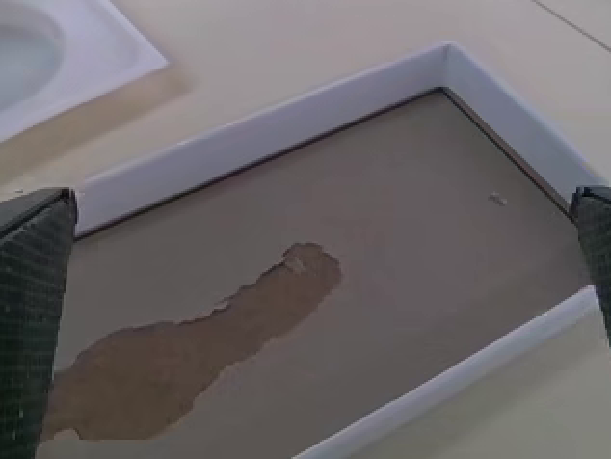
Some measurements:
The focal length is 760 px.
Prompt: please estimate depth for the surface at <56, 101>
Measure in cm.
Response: 25.5 centimeters

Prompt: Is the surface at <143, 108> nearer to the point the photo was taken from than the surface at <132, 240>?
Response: nope

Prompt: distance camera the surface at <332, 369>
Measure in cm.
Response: 19.8 centimeters

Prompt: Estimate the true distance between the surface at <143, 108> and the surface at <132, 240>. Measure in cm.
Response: 5.9 centimeters

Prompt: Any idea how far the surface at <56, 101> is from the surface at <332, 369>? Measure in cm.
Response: 13.5 centimeters

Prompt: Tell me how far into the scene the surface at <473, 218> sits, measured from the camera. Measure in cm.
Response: 22.9 centimeters

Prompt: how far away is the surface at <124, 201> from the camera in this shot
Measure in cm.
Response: 21.8 centimeters

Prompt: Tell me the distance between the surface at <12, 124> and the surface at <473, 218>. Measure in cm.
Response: 15.2 centimeters

